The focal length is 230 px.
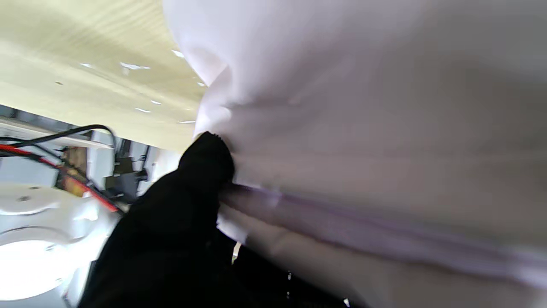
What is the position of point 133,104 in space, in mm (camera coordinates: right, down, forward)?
(-226, -93, 404)

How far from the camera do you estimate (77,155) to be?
2.186 m

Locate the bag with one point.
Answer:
(363,107)

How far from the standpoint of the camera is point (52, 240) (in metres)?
0.242

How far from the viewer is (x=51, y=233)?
0.244 metres

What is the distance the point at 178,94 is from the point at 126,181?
134mm

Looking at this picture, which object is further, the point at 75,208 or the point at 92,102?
the point at 92,102

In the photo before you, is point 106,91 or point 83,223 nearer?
point 83,223

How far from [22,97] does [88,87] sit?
27.2 centimetres

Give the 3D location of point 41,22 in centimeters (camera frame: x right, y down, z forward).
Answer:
(-19.6, -11.8, 20.0)

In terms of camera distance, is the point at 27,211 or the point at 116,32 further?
the point at 27,211

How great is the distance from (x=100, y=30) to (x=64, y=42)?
65 mm

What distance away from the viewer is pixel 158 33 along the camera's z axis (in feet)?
0.628

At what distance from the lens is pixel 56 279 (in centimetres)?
25.2

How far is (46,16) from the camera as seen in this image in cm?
18.9

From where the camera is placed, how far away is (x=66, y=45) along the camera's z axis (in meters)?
0.233

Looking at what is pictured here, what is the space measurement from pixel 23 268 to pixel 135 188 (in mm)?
127

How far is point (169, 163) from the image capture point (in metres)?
1.180
